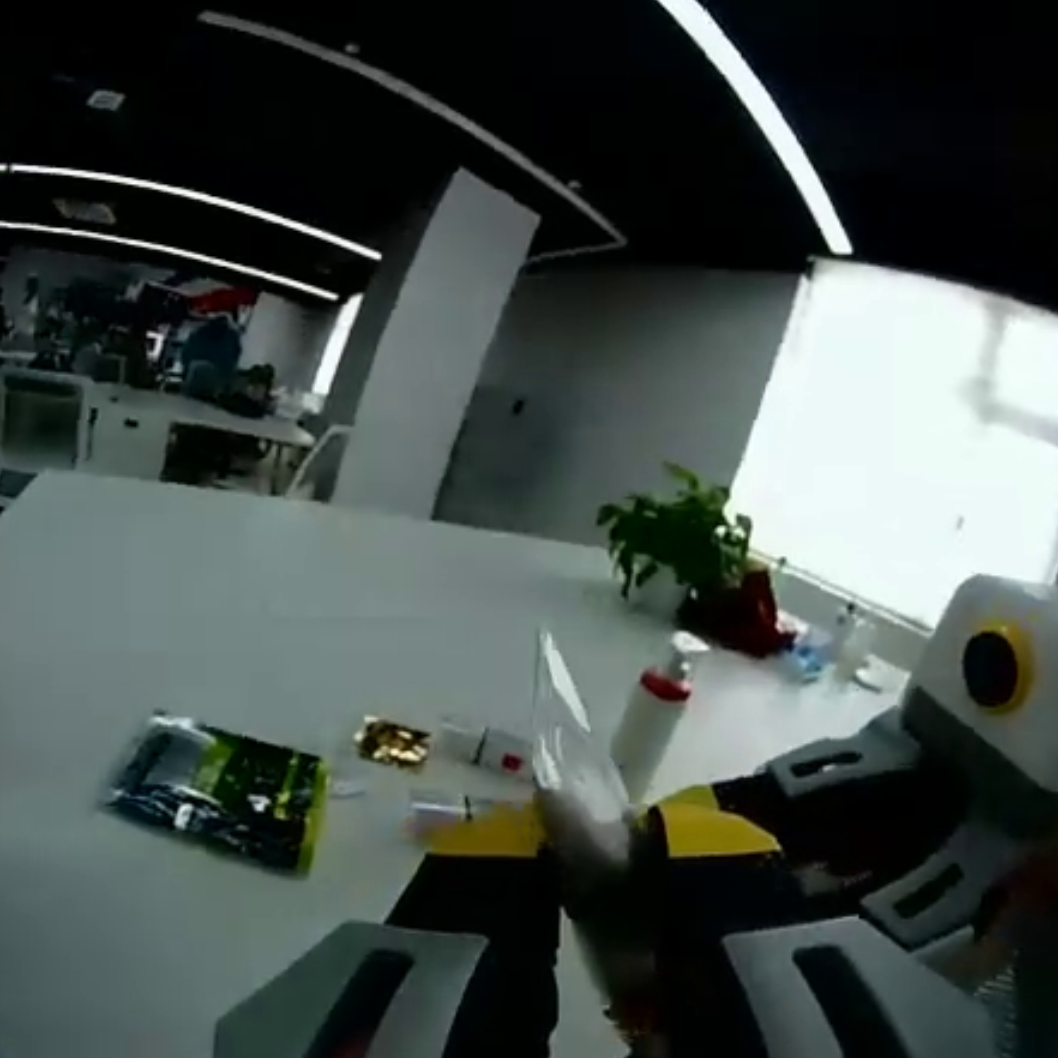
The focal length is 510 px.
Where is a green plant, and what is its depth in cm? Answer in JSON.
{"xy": [682, 536], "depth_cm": 111.7}
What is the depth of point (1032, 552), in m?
1.74
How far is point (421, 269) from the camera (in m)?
2.42
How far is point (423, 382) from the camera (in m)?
2.75
